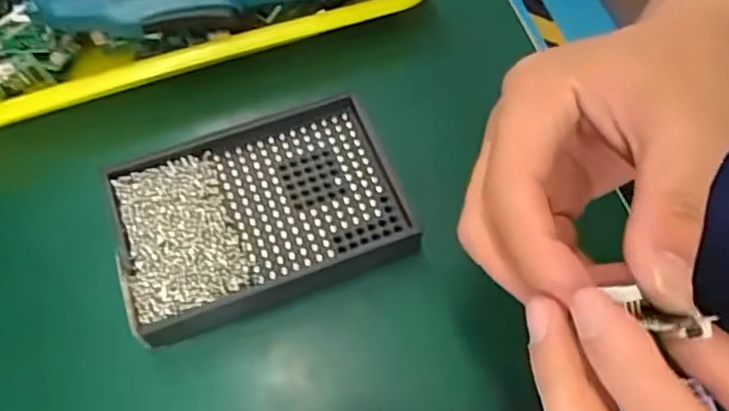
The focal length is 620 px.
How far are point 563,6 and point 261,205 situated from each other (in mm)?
1257

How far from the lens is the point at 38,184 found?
19.74 inches

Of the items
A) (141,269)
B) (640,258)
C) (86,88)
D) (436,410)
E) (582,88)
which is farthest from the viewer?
(436,410)

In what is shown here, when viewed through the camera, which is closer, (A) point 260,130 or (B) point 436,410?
(A) point 260,130

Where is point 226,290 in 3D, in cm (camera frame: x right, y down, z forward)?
(-6.4, 3.9, 28.8)

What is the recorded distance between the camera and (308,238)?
302 millimetres

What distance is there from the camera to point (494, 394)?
569mm

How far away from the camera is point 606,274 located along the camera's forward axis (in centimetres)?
20.7

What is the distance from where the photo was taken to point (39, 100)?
0.315m

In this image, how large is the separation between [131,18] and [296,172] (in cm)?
11.3

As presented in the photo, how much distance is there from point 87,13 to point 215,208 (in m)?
0.116

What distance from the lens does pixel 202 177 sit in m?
0.313

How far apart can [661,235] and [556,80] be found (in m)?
0.058

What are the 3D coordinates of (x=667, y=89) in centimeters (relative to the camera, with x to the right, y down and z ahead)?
(9.8, -3.7, 20.1)

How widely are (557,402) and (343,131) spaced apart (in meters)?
0.196

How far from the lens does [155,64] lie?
32.6 cm

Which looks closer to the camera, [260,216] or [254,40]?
[260,216]

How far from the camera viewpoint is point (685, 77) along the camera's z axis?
212 millimetres

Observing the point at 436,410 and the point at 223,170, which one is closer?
the point at 223,170

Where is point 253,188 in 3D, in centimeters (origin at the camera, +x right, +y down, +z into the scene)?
(-5.6, -0.9, 31.3)

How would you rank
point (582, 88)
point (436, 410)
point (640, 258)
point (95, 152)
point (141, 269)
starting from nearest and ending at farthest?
point (640, 258) → point (582, 88) → point (141, 269) → point (95, 152) → point (436, 410)

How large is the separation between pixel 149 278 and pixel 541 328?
18.4 cm

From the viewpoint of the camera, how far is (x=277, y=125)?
322 mm
